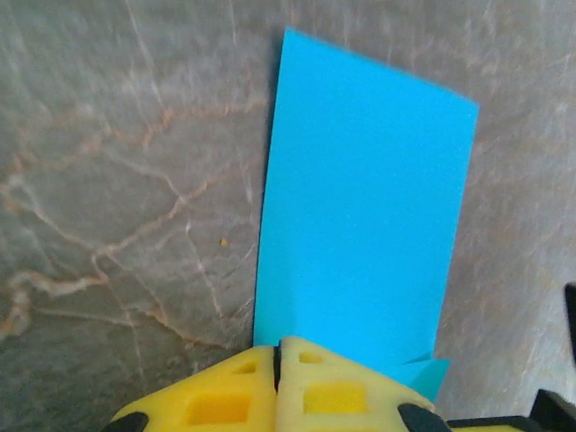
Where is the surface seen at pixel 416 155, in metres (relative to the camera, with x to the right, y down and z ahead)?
(0.042, -0.020, 0.130)

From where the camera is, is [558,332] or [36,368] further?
[558,332]

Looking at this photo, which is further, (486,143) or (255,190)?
(486,143)

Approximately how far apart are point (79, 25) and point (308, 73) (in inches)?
2.01

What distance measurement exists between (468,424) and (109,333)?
0.524ft

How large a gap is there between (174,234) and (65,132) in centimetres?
2.6

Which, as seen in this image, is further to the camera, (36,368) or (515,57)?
(515,57)

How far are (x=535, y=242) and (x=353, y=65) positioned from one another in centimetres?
22.7

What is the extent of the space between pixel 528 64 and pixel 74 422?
0.24 m

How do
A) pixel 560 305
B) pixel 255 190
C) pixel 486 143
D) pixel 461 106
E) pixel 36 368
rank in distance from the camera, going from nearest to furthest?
pixel 36 368 < pixel 255 190 < pixel 461 106 < pixel 486 143 < pixel 560 305

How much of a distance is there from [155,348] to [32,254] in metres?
0.03

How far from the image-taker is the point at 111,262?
6.9cm

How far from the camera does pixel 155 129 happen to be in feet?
0.23

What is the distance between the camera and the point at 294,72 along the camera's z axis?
92mm

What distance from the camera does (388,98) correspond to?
0.12 m

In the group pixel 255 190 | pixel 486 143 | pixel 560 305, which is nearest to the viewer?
pixel 255 190

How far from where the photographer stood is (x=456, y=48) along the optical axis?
15.0 cm

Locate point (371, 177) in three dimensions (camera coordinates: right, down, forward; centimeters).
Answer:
(2.4, -1.1, 11.5)

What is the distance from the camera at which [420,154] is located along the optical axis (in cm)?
13.2

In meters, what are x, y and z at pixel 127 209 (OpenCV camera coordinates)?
(-0.028, -0.001, 0.070)

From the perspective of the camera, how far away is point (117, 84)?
0.215 feet

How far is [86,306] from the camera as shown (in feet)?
0.22

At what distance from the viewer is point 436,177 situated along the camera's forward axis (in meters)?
0.14
